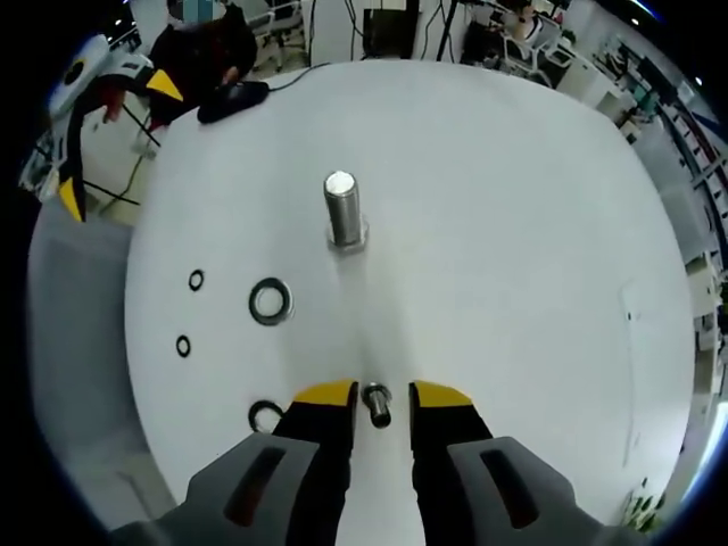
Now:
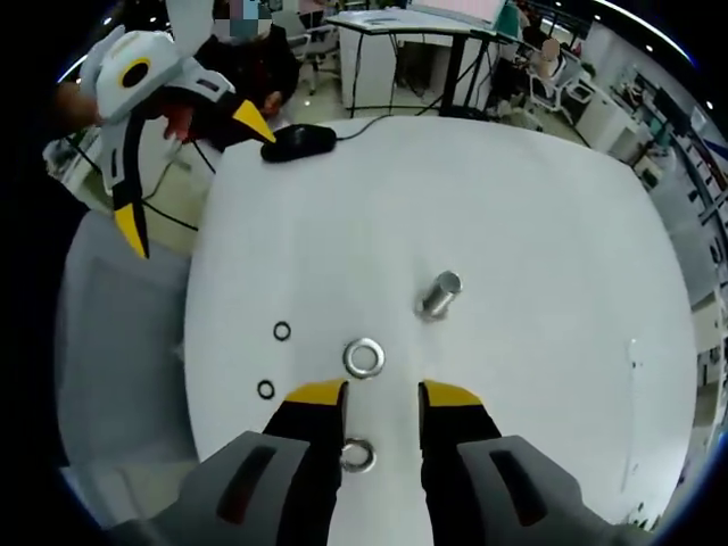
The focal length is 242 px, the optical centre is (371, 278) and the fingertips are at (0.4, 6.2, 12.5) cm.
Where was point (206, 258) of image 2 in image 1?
[148, 227]
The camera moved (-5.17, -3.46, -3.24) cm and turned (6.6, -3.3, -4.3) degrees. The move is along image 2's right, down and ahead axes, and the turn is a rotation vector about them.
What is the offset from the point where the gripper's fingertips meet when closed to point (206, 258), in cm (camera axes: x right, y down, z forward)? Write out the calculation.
Same point in image 1: (148, 227)
Lens distortion: too large to triangulate
Depth by eye ≈ 23.6 cm
Right of the camera ≈ -19.4 cm
Down from the camera ≈ -2.3 cm
From the fingertips = (right, down, depth) - fingertips = (-19.4, -2.3, 23.6) - (0.4, 6.2, 12.5) = (-19.8, -8.5, 11.1) cm
Would closing now pinch that exact spot? no
